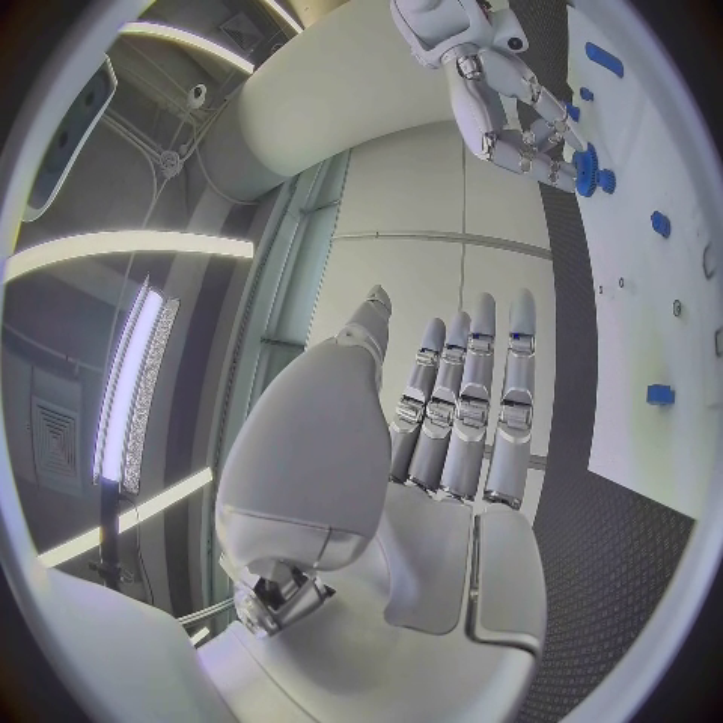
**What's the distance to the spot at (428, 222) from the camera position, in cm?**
It's roughly 103 cm from the lens.

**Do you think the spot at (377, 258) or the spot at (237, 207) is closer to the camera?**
It's the spot at (377, 258).

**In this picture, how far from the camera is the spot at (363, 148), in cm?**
About 134 cm from the camera.

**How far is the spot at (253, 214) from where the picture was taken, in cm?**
181 cm from the camera.

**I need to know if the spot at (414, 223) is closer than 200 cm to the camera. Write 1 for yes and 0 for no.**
1

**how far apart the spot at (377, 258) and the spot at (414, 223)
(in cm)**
~28 cm

